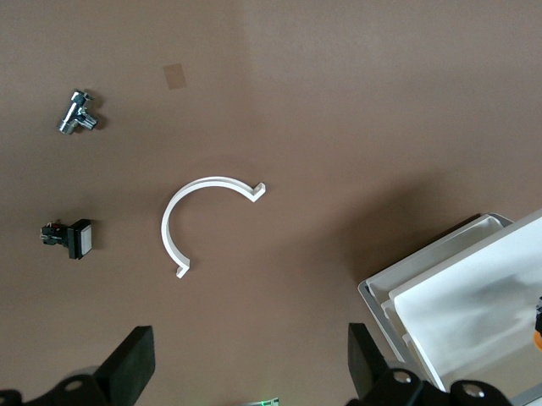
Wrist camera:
Estimate depth: point <389, 139>.
Answer:
20.0 in
Checking: how far is point <85, 200> from point <322, 288>?
Answer:
16.2 in
Quick one: depth of point <244, 14>?
Answer:
16.2 in
In three-dimensional space, how far apart are point <51, 359> and point <389, 139>?
Answer:
26.5 in
Check: point <239, 228> nearer than 50 in to camera? (yes/no)
Answer:
yes
Which is at a greater distance from the camera, point <85, 200> or point <51, 359>?
Answer:
point <51, 359>
Which is further off, point <322, 288> or point <391, 13>?
Answer:
point <322, 288>
